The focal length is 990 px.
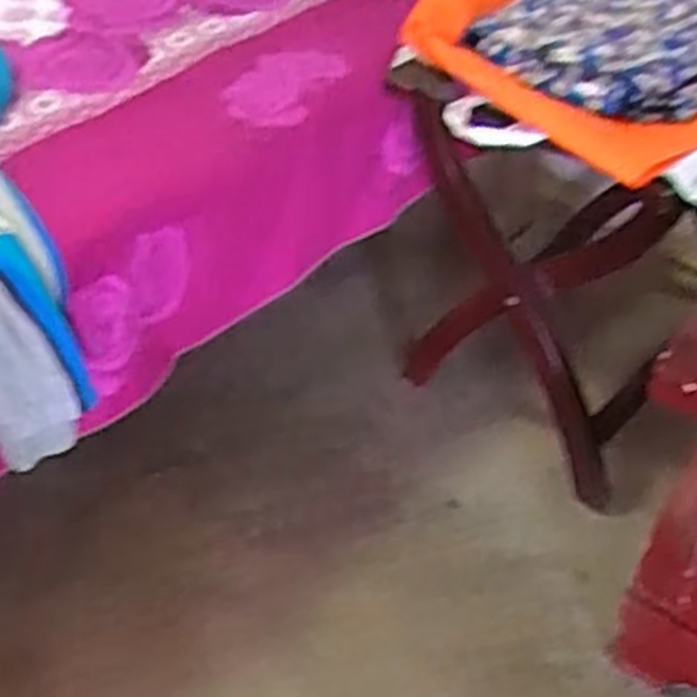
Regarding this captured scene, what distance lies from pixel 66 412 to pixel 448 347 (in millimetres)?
622

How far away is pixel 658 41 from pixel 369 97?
364 millimetres

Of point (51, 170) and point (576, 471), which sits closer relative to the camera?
point (51, 170)

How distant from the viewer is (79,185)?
1.27 meters

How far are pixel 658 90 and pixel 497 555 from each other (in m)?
0.66

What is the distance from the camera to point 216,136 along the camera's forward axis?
53.55 inches

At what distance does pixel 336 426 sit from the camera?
1.57 metres

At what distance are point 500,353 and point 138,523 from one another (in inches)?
23.86

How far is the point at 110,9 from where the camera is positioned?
1538 millimetres

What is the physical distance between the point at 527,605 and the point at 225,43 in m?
0.90

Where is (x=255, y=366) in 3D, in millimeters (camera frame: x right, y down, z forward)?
(-154, 31, 1656)

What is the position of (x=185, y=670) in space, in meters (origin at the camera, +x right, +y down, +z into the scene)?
(-0.214, 0.422, 1.284)

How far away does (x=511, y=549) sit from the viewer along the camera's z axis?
139.2 centimetres

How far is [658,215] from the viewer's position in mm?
1053

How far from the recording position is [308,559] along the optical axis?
141.4 cm

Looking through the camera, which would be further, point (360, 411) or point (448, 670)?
point (360, 411)

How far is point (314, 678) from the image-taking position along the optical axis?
127.4 centimetres

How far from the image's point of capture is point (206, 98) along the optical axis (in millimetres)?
1369

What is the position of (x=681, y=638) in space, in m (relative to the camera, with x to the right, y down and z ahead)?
(0.383, 0.333, 1.111)

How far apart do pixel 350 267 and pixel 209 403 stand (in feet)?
1.13

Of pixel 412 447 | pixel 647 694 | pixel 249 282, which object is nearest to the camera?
pixel 647 694

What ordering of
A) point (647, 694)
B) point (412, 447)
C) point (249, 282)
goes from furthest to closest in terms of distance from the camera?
point (412, 447), point (249, 282), point (647, 694)

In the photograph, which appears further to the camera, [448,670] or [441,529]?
[441,529]
